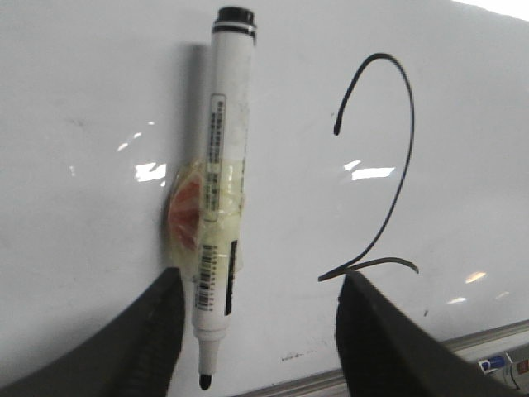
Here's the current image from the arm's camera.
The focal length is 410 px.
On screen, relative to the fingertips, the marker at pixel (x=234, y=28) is higher.
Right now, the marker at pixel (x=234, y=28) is 3 inches from the gripper tips.
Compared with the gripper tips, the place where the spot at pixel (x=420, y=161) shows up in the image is higher.
